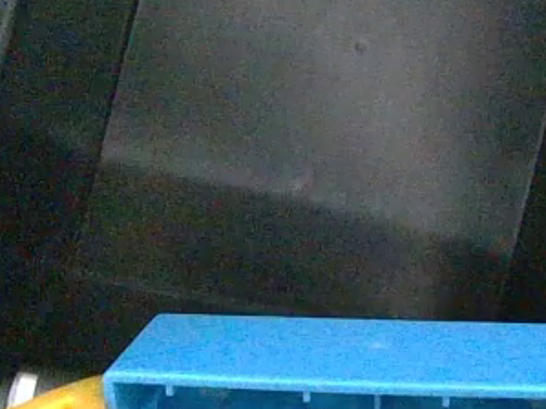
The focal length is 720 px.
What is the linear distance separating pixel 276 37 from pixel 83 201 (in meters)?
0.054

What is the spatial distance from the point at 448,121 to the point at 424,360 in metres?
0.096

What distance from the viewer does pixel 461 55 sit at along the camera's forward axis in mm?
160

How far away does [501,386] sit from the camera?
70 mm

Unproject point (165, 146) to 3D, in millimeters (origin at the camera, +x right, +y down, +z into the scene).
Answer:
(-23, -13, 160)

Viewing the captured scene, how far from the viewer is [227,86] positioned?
158 mm

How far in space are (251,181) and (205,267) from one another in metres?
0.022

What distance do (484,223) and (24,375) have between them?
0.334ft

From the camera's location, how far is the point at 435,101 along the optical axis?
0.161 metres

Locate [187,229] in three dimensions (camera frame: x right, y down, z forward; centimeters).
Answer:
(-1.8, 0.5, 16.3)

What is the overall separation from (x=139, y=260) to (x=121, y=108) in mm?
33

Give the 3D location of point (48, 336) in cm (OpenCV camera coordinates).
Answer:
(-4.0, 2.3, 13.7)

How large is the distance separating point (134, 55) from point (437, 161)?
2.81 inches

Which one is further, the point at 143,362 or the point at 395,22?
the point at 395,22

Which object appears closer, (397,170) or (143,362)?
(143,362)

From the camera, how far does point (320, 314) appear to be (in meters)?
0.167

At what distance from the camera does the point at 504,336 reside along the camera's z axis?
8.0 cm

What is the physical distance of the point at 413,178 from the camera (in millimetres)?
164

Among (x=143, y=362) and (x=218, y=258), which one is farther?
(x=218, y=258)

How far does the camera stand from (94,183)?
0.160m

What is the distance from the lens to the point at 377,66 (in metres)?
0.159
